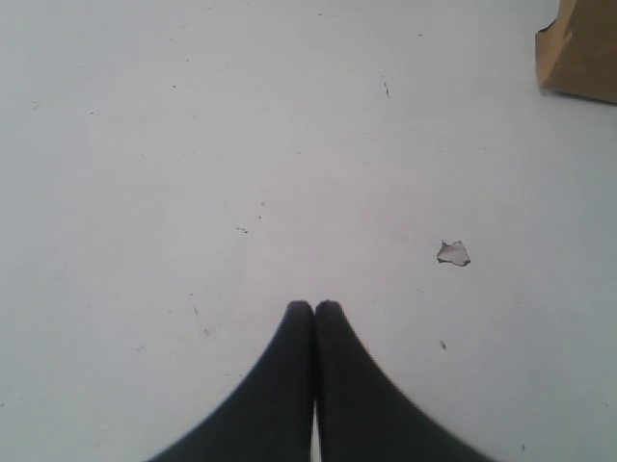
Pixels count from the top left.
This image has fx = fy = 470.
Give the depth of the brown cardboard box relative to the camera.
417 mm
